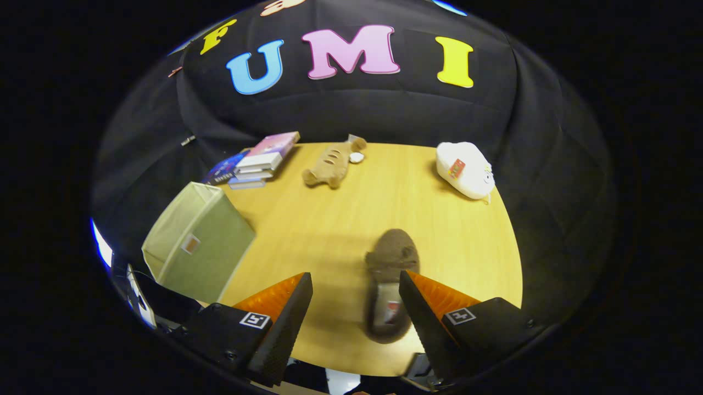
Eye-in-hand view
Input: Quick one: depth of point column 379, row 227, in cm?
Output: 37.7 centimeters
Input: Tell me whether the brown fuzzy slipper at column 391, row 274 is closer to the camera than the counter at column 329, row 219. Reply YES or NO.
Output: YES
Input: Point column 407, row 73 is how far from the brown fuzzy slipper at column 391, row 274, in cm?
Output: 72.6 centimeters
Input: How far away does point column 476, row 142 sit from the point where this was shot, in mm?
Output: 643 millimeters
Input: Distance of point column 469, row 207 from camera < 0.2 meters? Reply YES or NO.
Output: NO
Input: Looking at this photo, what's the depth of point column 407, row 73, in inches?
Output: 18.5 inches
